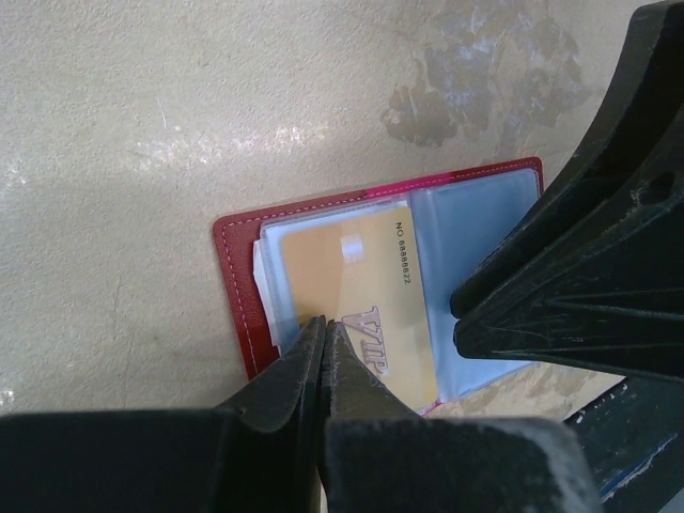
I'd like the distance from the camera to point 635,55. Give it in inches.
The depth is 4.9 inches.

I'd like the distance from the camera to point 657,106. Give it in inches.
The depth is 4.8 inches.

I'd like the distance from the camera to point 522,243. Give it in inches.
The depth is 5.9 inches.

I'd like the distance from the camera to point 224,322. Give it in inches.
The depth is 5.6 inches.

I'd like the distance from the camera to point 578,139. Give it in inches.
The depth is 8.7 inches.

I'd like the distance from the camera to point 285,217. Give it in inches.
The depth is 5.8 inches.

